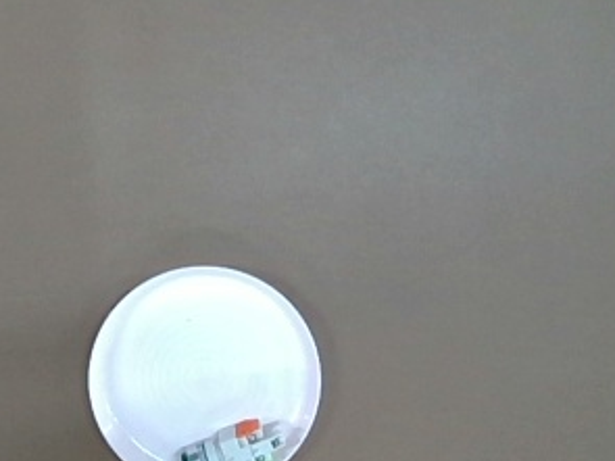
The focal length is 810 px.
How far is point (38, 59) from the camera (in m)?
0.629
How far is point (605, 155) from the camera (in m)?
0.628
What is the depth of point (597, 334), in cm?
64.6
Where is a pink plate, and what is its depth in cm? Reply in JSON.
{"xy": [190, 351], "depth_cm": 65.2}
